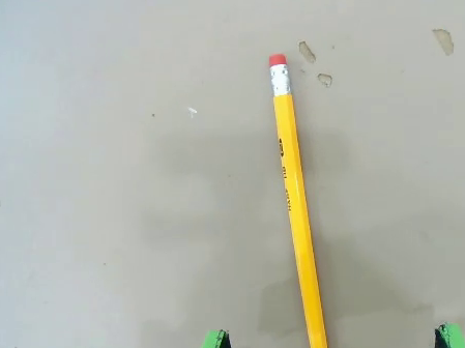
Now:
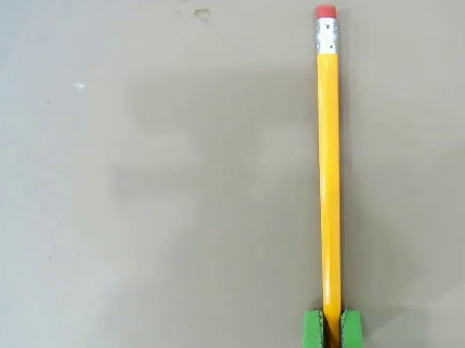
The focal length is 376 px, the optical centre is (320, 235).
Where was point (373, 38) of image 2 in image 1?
[462, 133]
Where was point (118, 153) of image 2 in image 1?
[218, 184]
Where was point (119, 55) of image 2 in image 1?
[239, 94]
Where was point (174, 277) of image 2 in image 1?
[243, 308]
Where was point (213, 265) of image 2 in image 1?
[285, 304]
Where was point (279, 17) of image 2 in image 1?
[390, 98]
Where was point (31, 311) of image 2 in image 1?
[75, 311]
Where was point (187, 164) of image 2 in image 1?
[284, 208]
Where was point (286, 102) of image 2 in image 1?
[383, 173]
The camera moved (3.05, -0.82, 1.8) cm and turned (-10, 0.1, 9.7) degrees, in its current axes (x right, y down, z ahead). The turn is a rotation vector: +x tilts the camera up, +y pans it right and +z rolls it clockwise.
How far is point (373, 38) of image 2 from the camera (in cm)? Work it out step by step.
In image 1: (462, 133)
Lens distortion: too large to triangulate
Estimated depth ≈ 11.8 cm
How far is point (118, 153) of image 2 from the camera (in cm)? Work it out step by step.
In image 1: (218, 184)
Lens distortion: too large to triangulate
Estimated depth ≈ 13.1 cm
